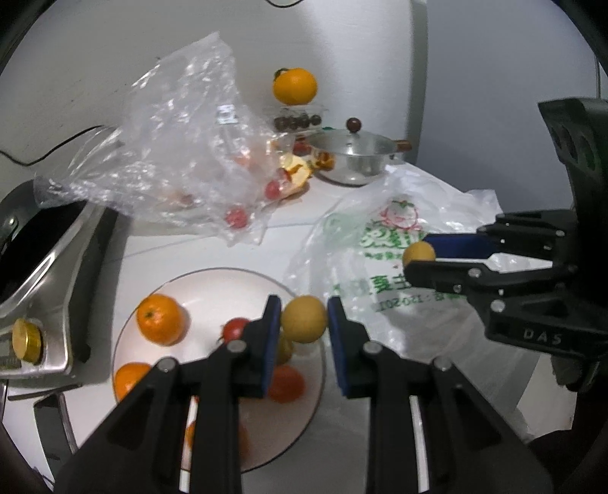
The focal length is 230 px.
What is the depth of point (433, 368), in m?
0.063
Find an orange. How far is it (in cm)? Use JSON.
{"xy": [161, 321], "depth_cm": 15.5}
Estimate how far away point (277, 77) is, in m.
0.407
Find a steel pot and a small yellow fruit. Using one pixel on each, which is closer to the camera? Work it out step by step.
Steel pot: pixel (353, 157), depth ≈ 34.4 cm
Small yellow fruit: pixel (304, 314), depth ≈ 11.2 cm
Compare the depths: 11.2 < 34.4
Closer: small yellow fruit
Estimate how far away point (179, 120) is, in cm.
21.1
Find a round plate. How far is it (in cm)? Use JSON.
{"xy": [218, 295], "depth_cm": 20.6}
